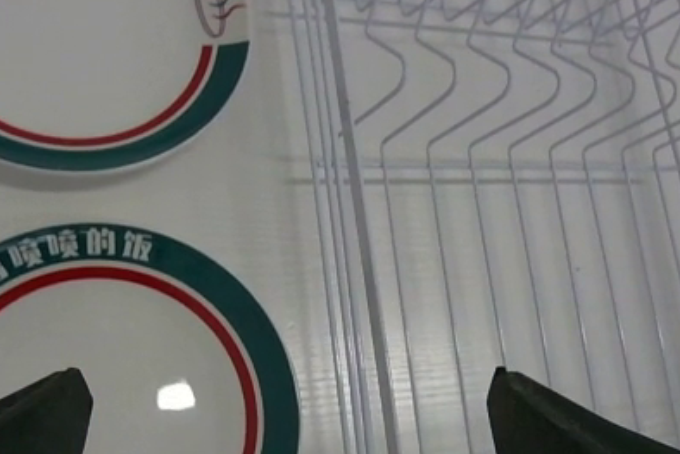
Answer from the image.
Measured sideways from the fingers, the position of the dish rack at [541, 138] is 16.6 centimetres to the right.
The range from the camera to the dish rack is 46.8 centimetres.
